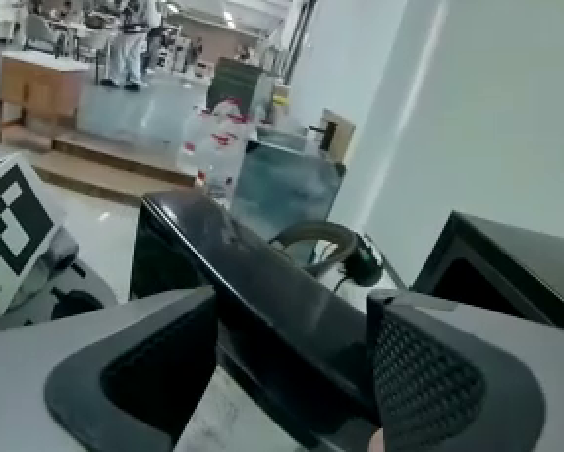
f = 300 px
Tell me which of the spot at pixel column 437, row 0 and the spot at pixel column 305, row 75 is more distant from the lens.
spot at pixel column 305, row 75
Of the two, the spot at pixel column 309, row 2 and the spot at pixel column 454, row 171, which is closest to the camera?
spot at pixel column 454, row 171
Depth of the spot at pixel column 344, row 6 from the viewer (feet)? A rough figure will do.
6
